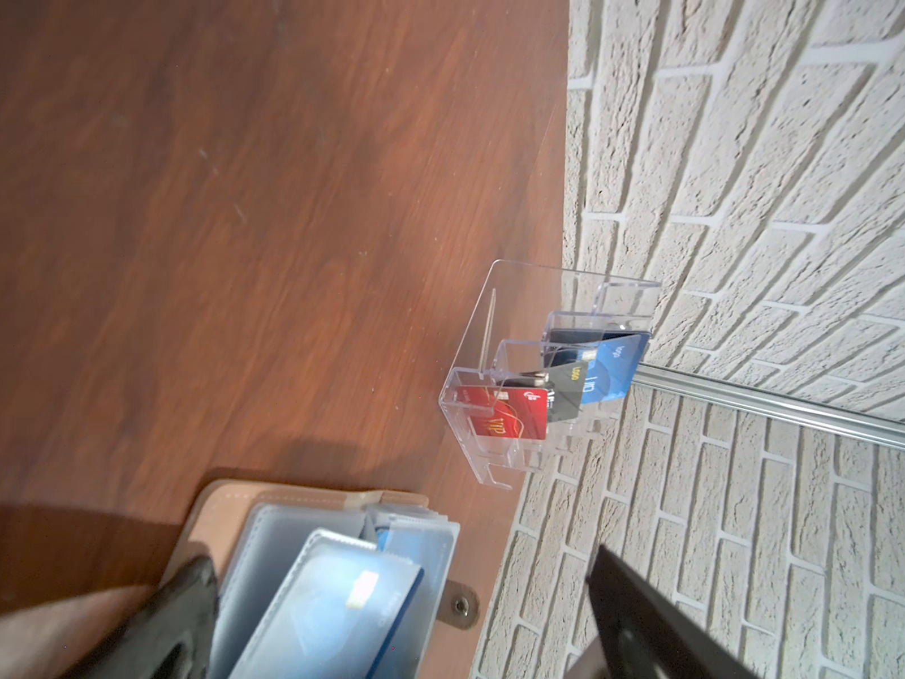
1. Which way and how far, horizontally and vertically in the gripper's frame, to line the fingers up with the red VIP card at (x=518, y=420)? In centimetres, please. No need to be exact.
right: 8 centimetres, then down: 7 centimetres
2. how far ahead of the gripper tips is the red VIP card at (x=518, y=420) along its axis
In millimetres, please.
151 millimetres
